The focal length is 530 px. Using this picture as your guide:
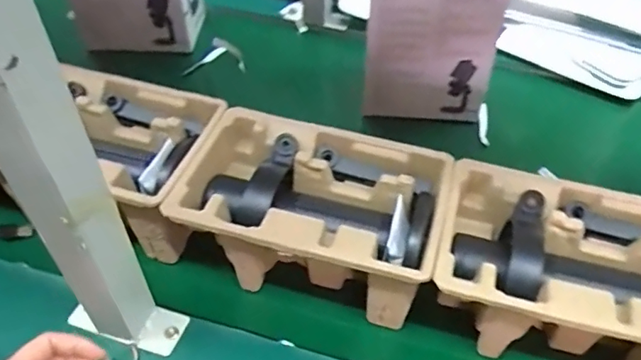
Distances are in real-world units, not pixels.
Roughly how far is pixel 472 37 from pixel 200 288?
395 millimetres

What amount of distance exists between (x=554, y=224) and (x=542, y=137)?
1.264 feet

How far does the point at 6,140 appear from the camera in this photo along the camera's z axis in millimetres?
309

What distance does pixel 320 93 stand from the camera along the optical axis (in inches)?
32.80

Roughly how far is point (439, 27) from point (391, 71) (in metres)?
0.08

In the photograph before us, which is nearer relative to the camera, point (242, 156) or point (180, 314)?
point (180, 314)

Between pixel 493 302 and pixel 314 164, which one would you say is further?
pixel 314 164

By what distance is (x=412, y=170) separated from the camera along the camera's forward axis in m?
0.49

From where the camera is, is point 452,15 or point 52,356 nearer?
point 52,356

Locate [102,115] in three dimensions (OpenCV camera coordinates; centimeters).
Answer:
(-21.6, -6.3, 54.6)

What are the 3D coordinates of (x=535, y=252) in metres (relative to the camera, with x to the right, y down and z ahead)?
(0.174, 0.059, 0.422)

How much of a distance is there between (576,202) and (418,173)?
141mm

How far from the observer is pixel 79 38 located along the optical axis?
3.109 feet

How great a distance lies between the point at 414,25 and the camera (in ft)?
1.90

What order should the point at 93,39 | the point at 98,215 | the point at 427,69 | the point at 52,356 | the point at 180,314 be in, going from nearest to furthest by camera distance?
the point at 98,215 → the point at 52,356 → the point at 180,314 → the point at 427,69 → the point at 93,39

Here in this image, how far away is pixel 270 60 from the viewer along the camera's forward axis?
2.656ft

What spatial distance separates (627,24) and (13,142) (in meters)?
0.80

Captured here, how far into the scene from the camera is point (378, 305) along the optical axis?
459 millimetres

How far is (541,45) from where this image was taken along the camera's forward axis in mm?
788

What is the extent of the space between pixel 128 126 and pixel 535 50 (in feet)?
1.93

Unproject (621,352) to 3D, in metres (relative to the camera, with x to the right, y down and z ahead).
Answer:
(0.263, 0.151, 0.450)

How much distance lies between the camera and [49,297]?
0.50 metres

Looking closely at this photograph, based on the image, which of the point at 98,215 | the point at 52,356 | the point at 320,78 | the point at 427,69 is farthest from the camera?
the point at 320,78
